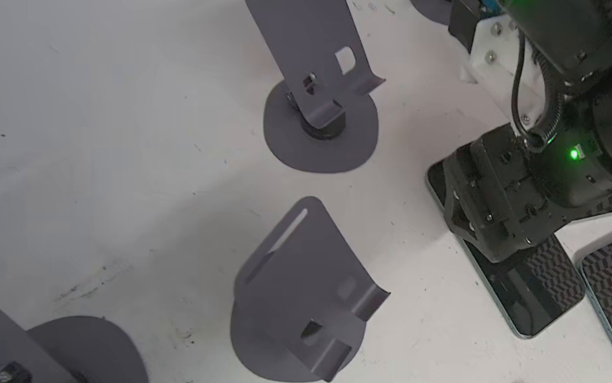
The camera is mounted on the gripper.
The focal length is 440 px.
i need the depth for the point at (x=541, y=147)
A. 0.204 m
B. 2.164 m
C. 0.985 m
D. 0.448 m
A
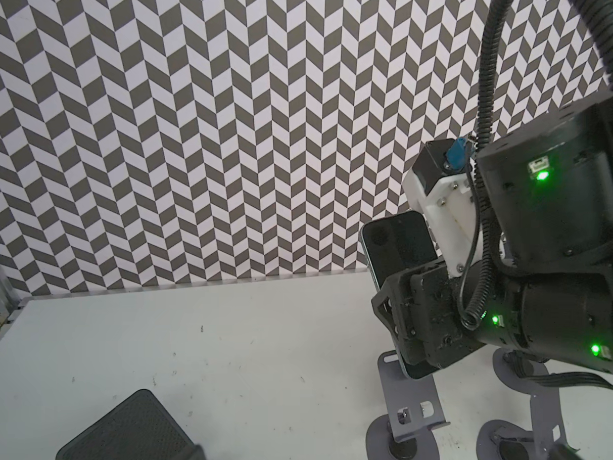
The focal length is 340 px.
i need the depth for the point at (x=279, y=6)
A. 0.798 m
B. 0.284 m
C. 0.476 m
C
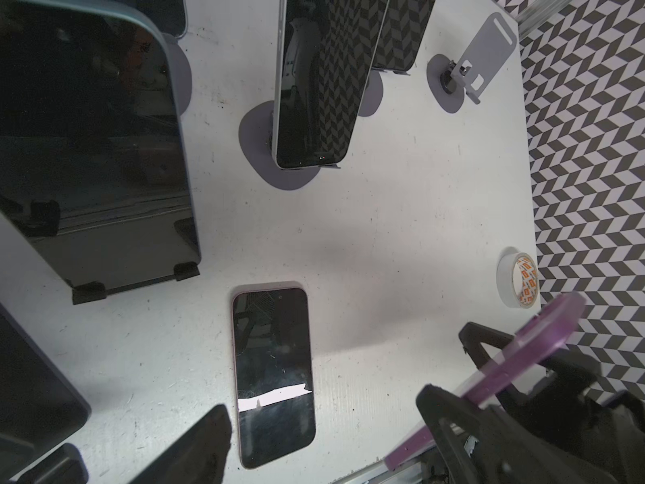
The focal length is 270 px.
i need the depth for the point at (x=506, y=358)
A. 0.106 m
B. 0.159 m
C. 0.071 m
A
